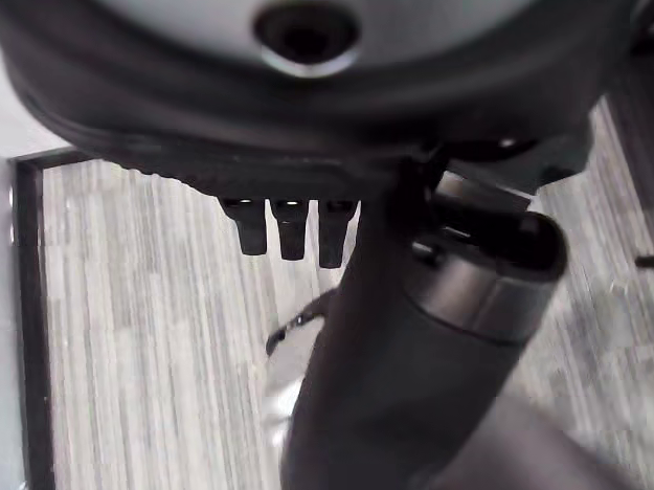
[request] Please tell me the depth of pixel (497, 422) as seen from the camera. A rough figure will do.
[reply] 140 mm
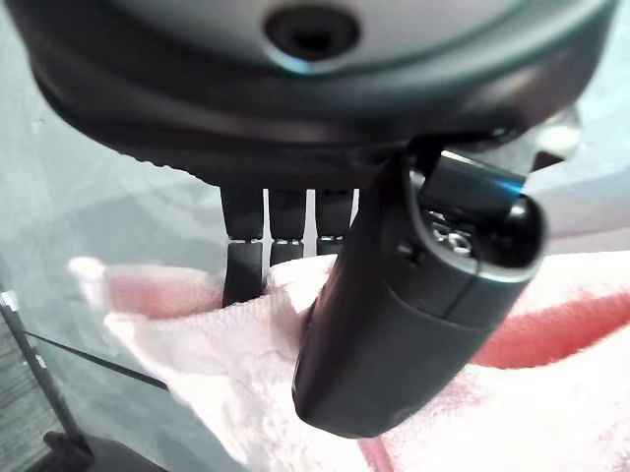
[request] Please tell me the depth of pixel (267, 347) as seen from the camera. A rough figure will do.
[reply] 138 mm
